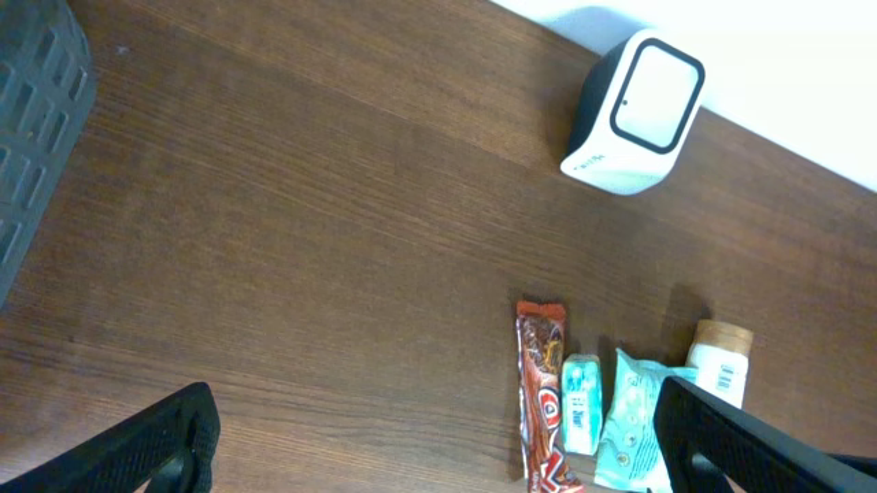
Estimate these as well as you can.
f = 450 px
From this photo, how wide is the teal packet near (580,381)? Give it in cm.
About 3.3 cm, judging by the image.

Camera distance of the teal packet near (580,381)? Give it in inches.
About 15.2 in from the camera.

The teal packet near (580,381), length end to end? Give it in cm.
About 8.5 cm, I think.

